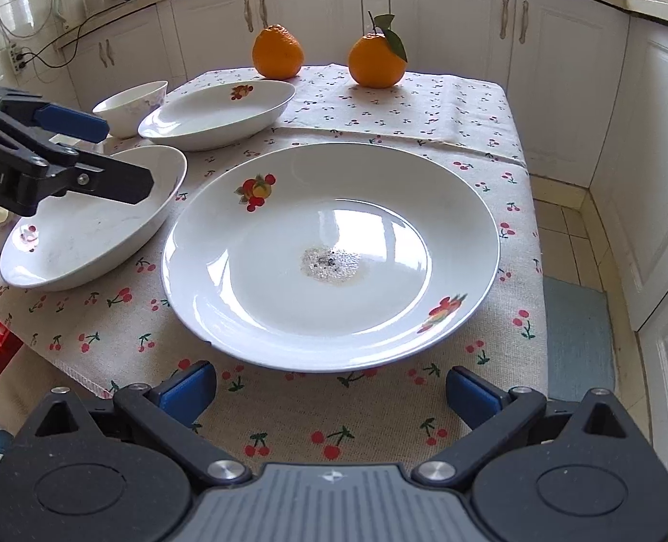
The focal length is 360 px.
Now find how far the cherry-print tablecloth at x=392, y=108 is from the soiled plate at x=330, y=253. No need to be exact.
27 cm.
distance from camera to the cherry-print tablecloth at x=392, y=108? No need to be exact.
39 cm.
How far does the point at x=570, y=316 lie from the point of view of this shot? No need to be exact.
79 cm.
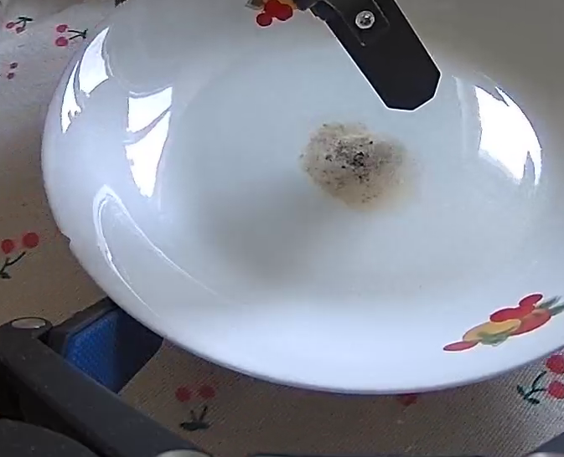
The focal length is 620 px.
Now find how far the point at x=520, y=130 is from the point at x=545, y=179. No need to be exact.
2 cm.
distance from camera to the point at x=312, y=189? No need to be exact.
17 cm.
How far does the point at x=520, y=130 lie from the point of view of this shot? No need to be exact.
17 cm.
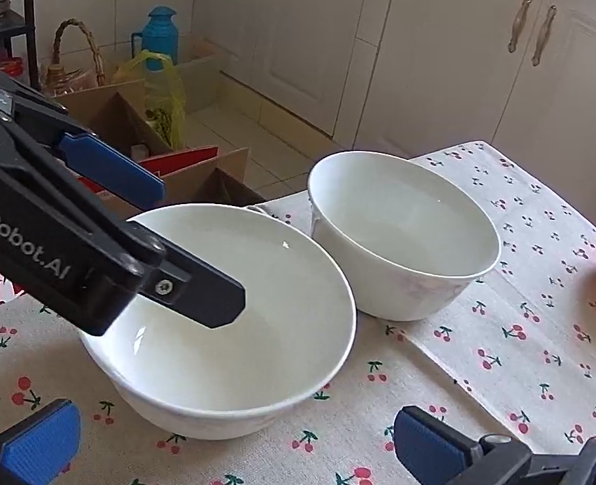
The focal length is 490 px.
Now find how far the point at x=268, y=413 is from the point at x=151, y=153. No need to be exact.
85 cm.
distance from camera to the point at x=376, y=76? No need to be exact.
125 cm.
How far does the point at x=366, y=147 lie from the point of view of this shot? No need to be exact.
136 cm.
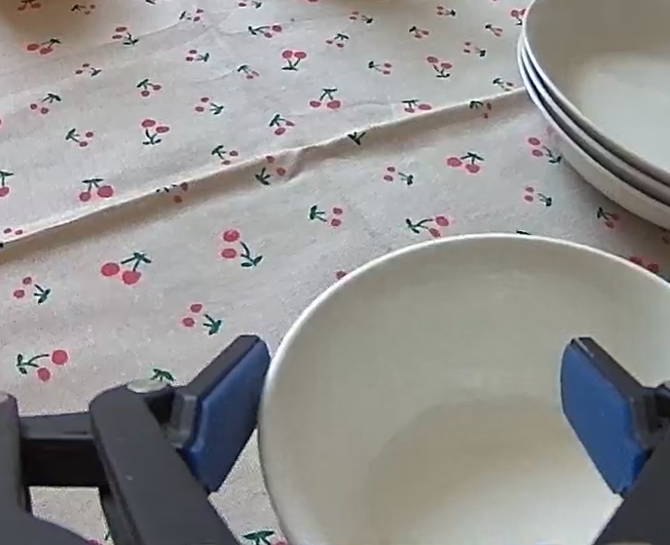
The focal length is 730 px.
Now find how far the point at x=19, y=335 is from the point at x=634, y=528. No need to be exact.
21 cm.
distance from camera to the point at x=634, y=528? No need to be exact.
7 cm.
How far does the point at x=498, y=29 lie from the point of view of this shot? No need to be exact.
39 cm.
